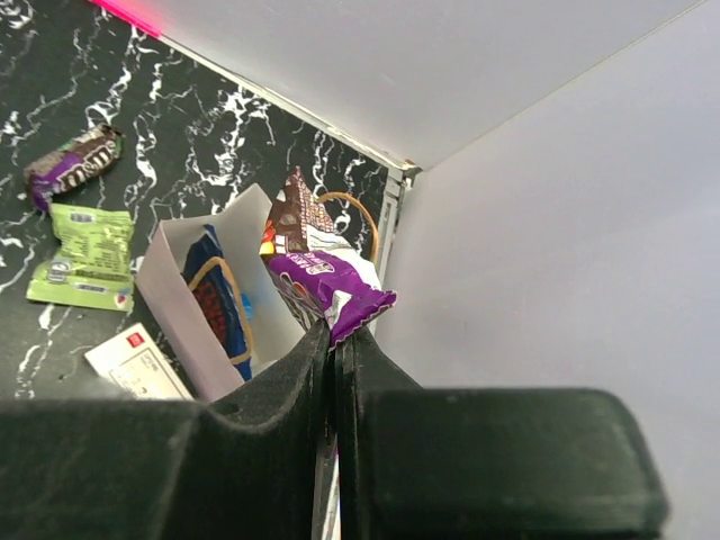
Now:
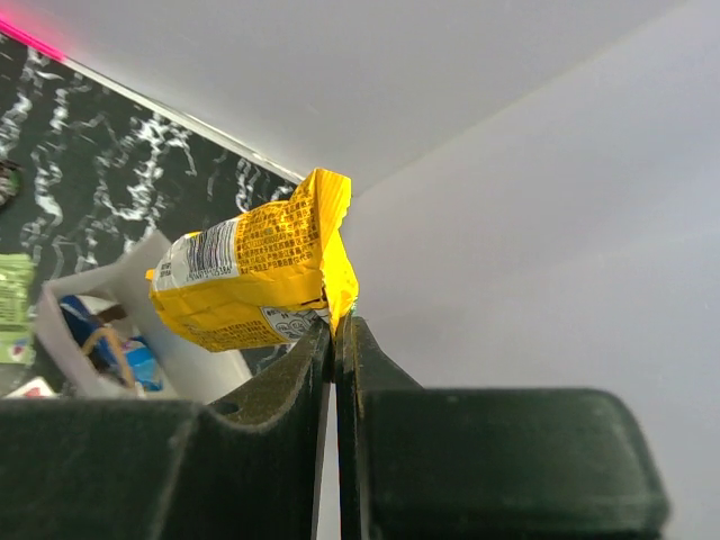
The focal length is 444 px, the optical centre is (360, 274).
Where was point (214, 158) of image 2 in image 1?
[292, 129]
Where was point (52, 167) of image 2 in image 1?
[150, 134]
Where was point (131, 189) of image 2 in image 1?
[217, 157]
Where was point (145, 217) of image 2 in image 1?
[230, 184]
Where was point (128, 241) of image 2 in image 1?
[215, 205]
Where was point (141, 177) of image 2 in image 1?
[226, 146]
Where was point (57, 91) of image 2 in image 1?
[155, 66]
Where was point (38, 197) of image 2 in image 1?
[138, 161]
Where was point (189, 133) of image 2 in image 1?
[269, 105]
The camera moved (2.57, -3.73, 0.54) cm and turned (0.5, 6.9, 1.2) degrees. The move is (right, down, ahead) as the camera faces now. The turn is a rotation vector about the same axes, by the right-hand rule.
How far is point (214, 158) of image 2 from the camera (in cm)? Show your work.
Match in image 1: (292, 129)
Lens distortion: small
With the camera's turn undone = (292, 129) rotated by (-0.5, -6.9, -1.2) degrees = (233, 132)
Parallax in y = 132 - 158 = -26 px
Pixels from centre = 132 - 274 = -142 px
Depth = (focal length * move down - pixels from centre * move ahead) / parallax = (444 * (-3.73) - (-142) * 0.54) / (-26) = (-1656.12 - (-76.68)) / (-26) = -1579.44 / (-26) = 60.7 cm
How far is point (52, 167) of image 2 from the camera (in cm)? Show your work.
Match in image 1: (150, 134)
Lens distortion: small
With the camera's turn undone = (150, 134) rotated by (-0.5, -6.9, -1.2) degrees = (78, 134)
Parallax in y = 134 - 167 = -33 px
Pixels from centre = 134 - 274 = -140 px
Depth = (focal length * move down - pixels from centre * move ahead) / parallax = (444 * (-3.73) - (-140) * 0.54) / (-33) = (-1656.12 - (-75.6)) / (-33) = -1580.52 / (-33) = 47.9 cm
